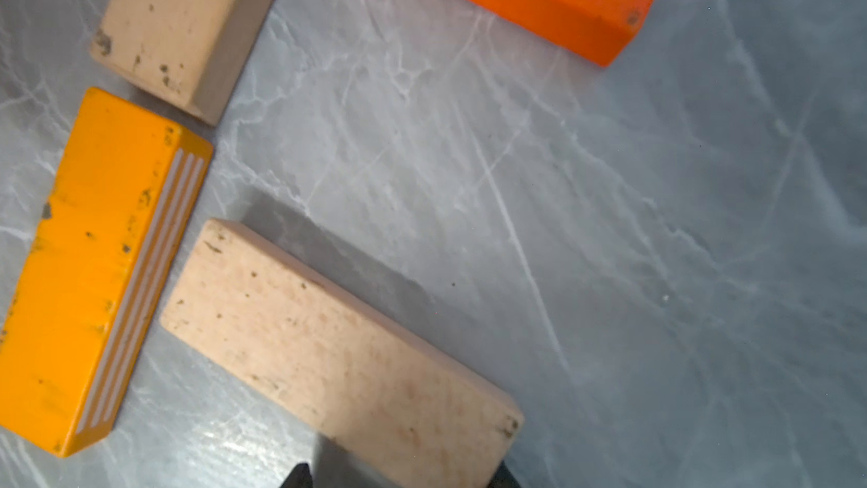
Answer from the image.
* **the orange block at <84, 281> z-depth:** 90 mm
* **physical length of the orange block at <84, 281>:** 86 mm
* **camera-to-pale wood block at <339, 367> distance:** 85 mm
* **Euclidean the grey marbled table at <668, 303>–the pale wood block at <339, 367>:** 88 mm
